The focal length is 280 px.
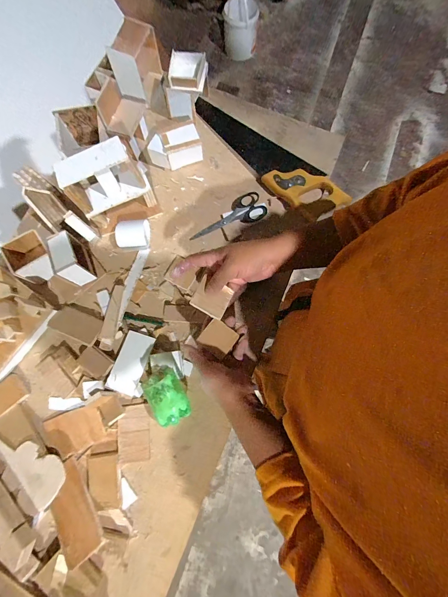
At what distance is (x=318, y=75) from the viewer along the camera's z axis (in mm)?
1927

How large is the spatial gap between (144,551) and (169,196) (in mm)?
618

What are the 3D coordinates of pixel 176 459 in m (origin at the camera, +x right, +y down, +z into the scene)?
(-0.078, 0.265, 0.456)

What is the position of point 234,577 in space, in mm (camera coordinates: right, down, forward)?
(44, 1154, 1145)

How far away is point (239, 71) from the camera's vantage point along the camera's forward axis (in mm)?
1793

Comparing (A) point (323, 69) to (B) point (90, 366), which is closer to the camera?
(B) point (90, 366)

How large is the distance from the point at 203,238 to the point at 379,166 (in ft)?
4.762

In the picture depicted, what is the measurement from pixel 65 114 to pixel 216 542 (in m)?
1.538

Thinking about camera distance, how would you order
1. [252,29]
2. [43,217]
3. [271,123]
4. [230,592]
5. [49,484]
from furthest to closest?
[252,29], [230,592], [271,123], [43,217], [49,484]

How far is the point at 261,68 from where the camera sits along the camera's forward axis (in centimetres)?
180.5

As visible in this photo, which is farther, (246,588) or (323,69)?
(323,69)

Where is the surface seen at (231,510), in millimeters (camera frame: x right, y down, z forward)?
(31, 906, 1180)

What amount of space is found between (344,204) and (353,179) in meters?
1.150

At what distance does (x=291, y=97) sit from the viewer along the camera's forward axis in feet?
5.659

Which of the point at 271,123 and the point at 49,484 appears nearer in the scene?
the point at 49,484

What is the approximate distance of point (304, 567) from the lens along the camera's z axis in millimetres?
313

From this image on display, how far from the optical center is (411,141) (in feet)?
5.155

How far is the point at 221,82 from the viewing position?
70.97 inches

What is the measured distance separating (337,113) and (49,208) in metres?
1.742

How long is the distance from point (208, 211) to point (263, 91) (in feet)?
5.564

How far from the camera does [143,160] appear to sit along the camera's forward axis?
1.927 ft

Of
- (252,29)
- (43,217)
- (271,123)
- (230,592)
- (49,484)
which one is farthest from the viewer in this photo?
(252,29)

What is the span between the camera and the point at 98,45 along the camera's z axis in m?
1.021
